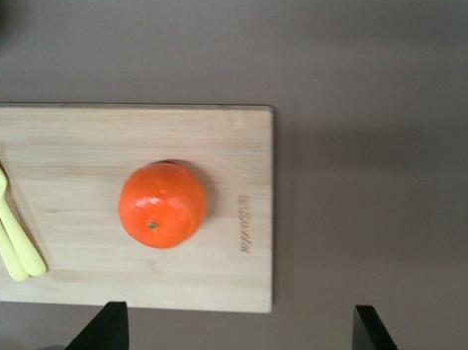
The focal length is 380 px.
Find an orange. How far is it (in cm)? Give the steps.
Position in the image: (161, 207)
Endpoints: (131, 235), (192, 174)
Size in the image = √((192 − 131)² + (235 − 174)²) = 86 px
True size ≈ 7.4 cm
Distance from the camera = focal length × true size ÷ size in the image = 380 × 7.4 ÷ 86 = 32.7 cm
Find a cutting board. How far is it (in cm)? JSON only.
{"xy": [67, 157], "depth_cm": 35.8}
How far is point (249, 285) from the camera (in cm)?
42.2
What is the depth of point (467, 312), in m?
0.44
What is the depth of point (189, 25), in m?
0.31
